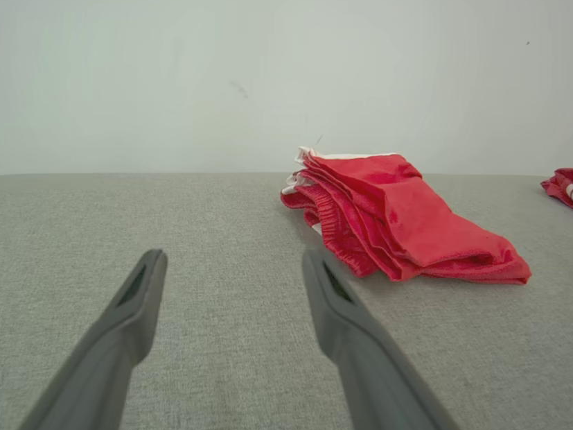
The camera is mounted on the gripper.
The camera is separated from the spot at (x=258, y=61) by 58.0 cm.
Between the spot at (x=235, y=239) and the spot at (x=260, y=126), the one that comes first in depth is the spot at (x=235, y=239).
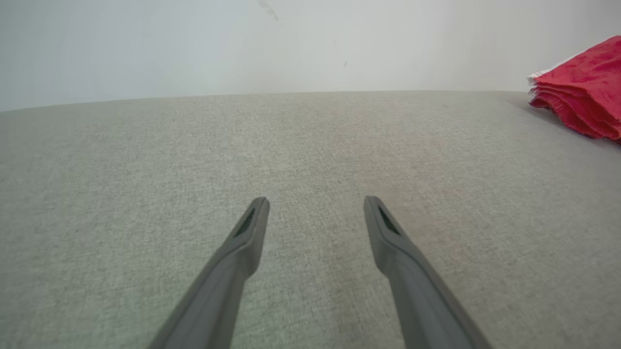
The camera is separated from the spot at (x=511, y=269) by 13.1 cm.
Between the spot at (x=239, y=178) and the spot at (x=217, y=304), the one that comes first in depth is the spot at (x=217, y=304).
